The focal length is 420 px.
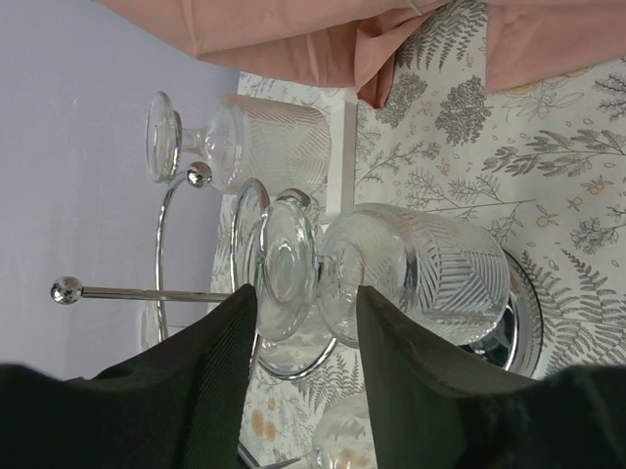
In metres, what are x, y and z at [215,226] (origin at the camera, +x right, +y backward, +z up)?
(-0.201, -0.873, 0.017)

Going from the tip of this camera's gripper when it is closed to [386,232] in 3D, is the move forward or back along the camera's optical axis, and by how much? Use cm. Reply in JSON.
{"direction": "forward", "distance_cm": 3.0}

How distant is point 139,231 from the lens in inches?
31.30

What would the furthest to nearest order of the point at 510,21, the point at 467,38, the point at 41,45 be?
the point at 41,45, the point at 467,38, the point at 510,21

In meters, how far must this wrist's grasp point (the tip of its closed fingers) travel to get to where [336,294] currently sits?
0.029

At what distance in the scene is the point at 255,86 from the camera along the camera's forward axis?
770 millimetres

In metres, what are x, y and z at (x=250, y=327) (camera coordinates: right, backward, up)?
(-0.018, -0.121, -0.027)

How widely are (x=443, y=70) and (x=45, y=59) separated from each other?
650mm

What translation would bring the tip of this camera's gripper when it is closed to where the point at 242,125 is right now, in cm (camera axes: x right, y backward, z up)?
(-4.3, -12.2, 9.0)

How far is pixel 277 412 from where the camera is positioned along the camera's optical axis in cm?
60.0

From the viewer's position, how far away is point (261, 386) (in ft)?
2.107

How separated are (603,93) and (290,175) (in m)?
0.228

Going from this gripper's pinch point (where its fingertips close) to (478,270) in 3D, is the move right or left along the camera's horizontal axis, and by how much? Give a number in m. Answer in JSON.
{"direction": "right", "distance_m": 0.081}

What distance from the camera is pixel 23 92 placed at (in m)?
0.681

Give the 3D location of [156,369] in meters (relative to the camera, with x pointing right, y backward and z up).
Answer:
(-0.027, -0.073, -0.024)

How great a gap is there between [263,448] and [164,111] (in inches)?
21.15

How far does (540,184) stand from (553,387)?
335mm

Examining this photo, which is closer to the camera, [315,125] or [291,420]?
[315,125]

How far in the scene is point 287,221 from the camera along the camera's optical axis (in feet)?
0.539

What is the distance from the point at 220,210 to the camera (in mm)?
872

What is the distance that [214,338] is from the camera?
0.092 m

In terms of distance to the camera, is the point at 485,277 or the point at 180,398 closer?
the point at 180,398

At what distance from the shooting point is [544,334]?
12.37 inches

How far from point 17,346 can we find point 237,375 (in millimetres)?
783

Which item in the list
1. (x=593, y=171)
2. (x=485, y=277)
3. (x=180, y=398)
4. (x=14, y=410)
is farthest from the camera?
(x=593, y=171)

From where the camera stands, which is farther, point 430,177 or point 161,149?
point 430,177

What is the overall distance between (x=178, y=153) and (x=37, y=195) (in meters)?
0.597
